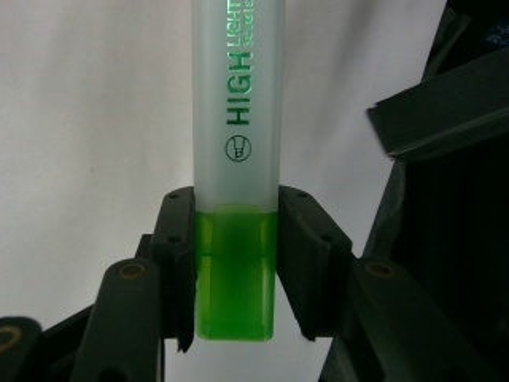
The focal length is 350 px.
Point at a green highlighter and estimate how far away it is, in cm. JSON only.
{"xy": [237, 26], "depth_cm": 7.6}
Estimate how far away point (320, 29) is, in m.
0.168
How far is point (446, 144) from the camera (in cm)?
10.6
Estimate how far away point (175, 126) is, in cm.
16.3
